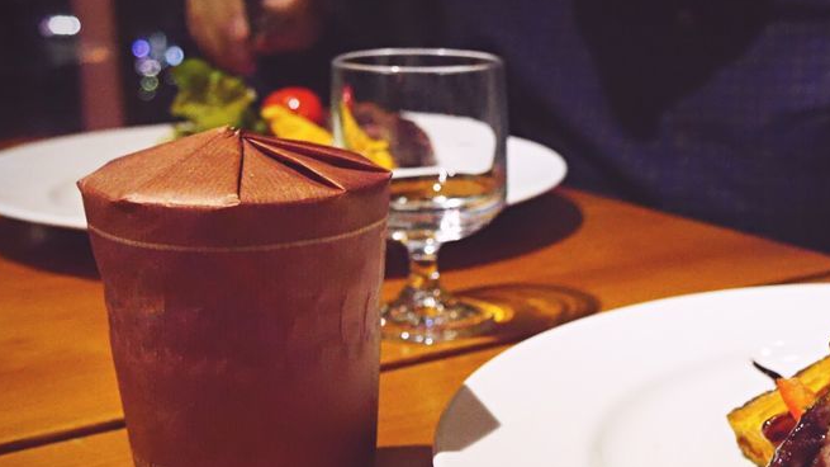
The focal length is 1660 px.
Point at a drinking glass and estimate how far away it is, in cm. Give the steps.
Pixel: (427, 166)
Opposite edges: (415, 50), (446, 339)
Span in pixels = sqrt((446 - 415)**2 + (339 - 50)**2) = 291 px
Real span ~ 10.4 cm
Depth = focal length * real span / span in pixels = 1660 * 10.4 / 291 = 59.3 cm
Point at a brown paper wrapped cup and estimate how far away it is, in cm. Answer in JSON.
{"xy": [246, 338], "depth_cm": 40.5}
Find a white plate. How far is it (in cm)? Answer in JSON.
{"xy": [84, 154], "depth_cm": 83.1}
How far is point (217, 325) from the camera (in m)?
0.403
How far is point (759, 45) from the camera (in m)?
1.064
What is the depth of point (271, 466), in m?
0.418
